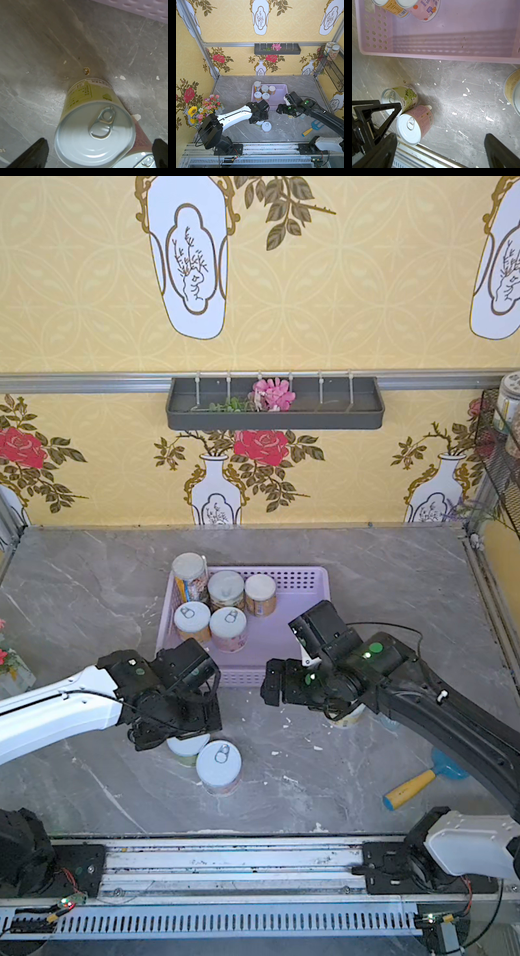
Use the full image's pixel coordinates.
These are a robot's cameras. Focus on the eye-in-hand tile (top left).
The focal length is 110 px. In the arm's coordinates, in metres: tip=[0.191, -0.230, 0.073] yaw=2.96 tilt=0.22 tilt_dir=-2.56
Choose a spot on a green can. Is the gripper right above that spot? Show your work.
Green can: at (93, 121)
Where the gripper would land: (97, 136)
Gap right in the image ≈ -0.003 m
Gap up in the image ≈ 0.016 m
Image right, in the arm's axes = (cos(yaw), sin(yaw)) = (cos(2.96), sin(2.96)) = (-0.984, 0.181)
Image up, in the arm's axes = (-sin(yaw), cos(yaw)) = (-0.181, -0.984)
Move = gap right × image right + gap up × image up = -0.003 × (-0.984, 0.181) + 0.016 × (-0.181, -0.984) = (0.000, -0.016) m
Goal = tip + move = (0.191, -0.230) + (0.000, -0.016) = (0.191, -0.246) m
Length of the move = √(0.000² + (-0.016)²) = 0.016 m
Lined up (within 0.02 m)? 0.016 < 0.02, so yes
